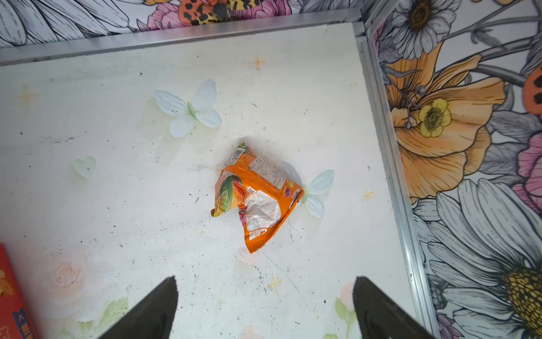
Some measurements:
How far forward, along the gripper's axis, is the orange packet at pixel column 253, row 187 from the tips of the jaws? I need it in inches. 6.7 inches or so.
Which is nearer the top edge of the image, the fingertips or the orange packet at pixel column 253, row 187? The orange packet at pixel column 253, row 187 is closer to the top edge than the fingertips.
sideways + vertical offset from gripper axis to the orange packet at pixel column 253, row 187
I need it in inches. Move 0.6 inches left and 1.6 inches down.
